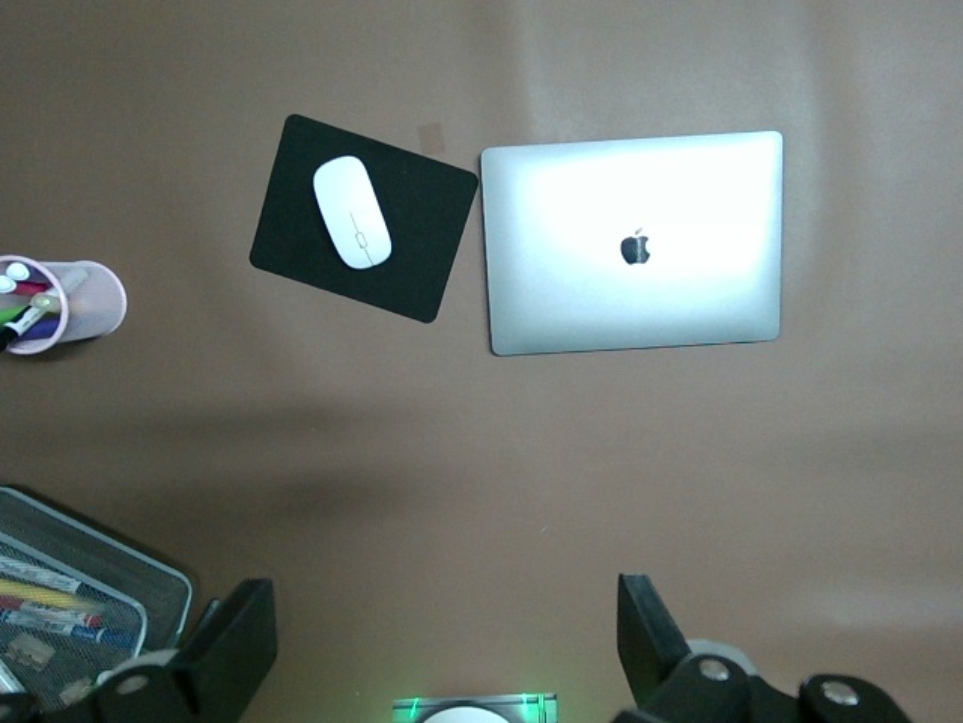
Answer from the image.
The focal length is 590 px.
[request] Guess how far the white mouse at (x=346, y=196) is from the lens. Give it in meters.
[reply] 0.583 meters or so.
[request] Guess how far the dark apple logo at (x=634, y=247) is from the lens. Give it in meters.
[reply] 0.599 meters or so.
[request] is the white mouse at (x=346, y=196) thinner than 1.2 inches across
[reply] no
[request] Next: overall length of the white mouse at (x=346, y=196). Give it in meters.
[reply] Probably 0.112 meters.
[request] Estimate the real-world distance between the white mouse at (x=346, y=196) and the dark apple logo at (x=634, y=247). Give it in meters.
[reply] 0.296 meters
